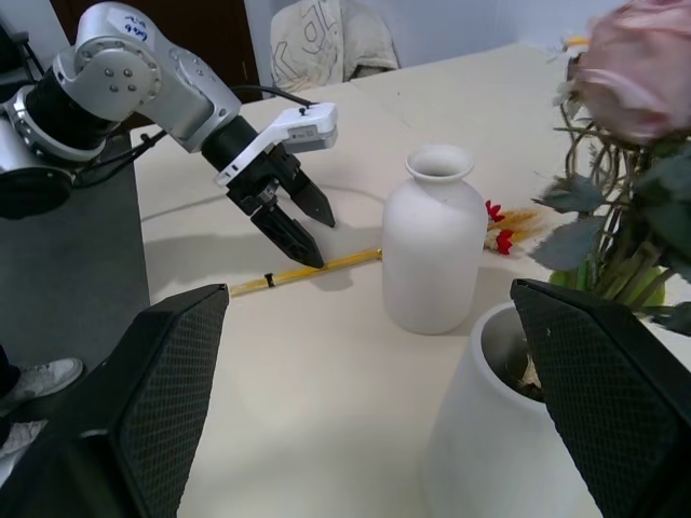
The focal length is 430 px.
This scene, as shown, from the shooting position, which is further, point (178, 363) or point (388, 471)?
point (388, 471)

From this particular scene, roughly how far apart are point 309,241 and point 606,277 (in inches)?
9.51

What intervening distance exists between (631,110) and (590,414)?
9.9cm

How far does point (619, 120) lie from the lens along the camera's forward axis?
0.130 meters

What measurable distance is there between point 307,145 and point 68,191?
7.50 inches

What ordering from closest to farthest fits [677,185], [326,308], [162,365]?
[162,365], [677,185], [326,308]

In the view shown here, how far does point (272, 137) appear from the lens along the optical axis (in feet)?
1.089

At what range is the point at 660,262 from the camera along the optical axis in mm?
146

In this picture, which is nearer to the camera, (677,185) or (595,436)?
(595,436)

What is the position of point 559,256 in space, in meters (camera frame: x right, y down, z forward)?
(0.081, 0.000, 0.155)

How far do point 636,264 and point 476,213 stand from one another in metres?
0.138

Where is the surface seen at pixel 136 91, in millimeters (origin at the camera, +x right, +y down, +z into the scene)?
(-140, -116, 295)

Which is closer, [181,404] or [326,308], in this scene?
[181,404]

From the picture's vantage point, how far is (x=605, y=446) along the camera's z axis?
68 millimetres

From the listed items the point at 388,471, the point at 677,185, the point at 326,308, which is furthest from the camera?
the point at 326,308

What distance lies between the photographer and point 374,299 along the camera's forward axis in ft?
1.219

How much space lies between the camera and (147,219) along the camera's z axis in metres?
0.489

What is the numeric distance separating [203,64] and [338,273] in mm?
208

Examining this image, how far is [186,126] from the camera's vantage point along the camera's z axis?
335 millimetres

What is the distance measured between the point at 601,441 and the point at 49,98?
1.177 ft

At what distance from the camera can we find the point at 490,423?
0.174 meters

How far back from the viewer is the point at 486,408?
0.174m

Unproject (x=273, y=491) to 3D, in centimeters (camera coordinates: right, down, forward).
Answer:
(-3.9, 14.4, 25.9)
